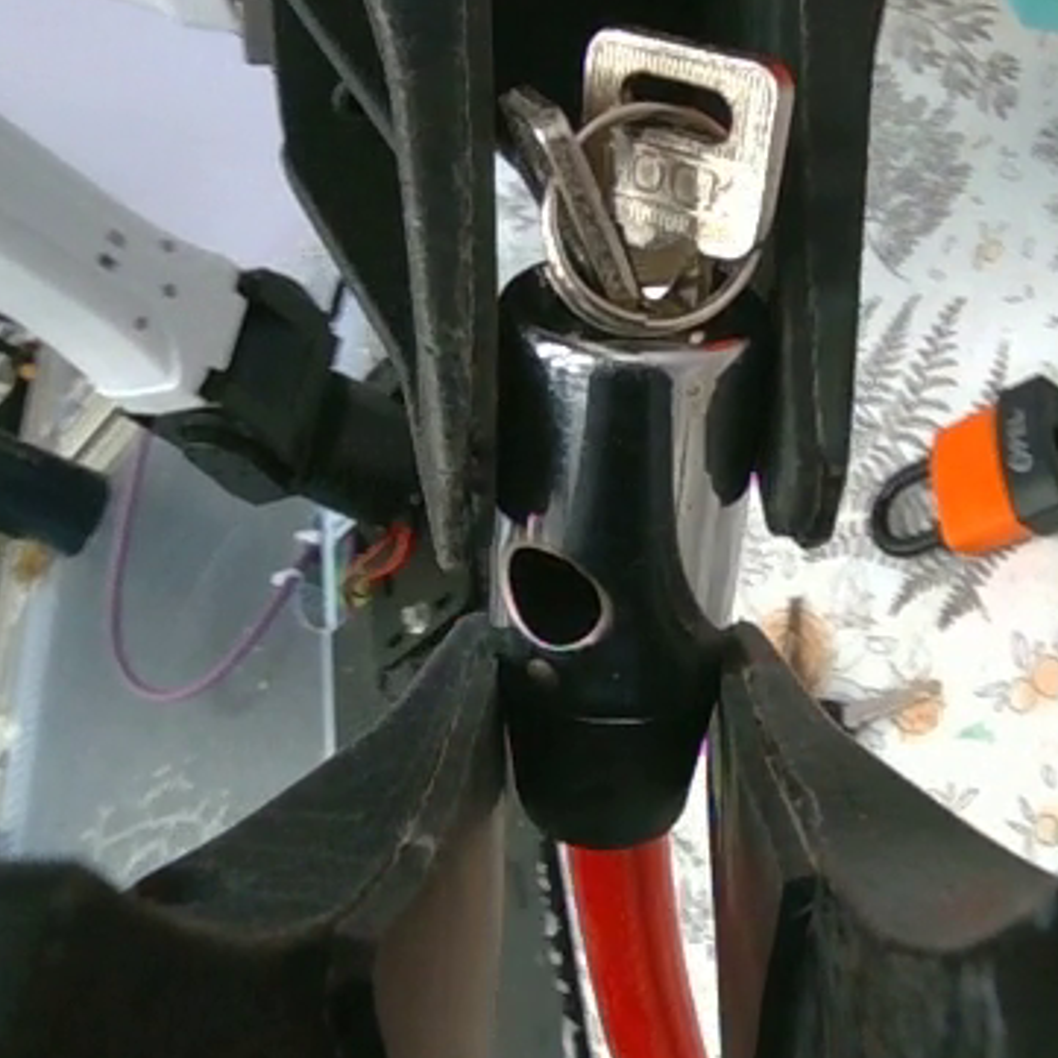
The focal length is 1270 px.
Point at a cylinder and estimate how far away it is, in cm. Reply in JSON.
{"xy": [631, 414], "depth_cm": 10.5}
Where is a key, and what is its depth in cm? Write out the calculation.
Position in the image: (690, 183)
Edge pixels: (657, 242), (698, 47)
Size in the image = sqrt((698 - 657)**2 + (242 - 47)**2) = 199 px
Actual size ~ 1.6 cm
Depth = focal length * actual size / size in the image = 1270 * 1.6 / 199 = 10.2 cm
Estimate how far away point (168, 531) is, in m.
0.855
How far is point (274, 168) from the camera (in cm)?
83.4
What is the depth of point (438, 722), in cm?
10.7
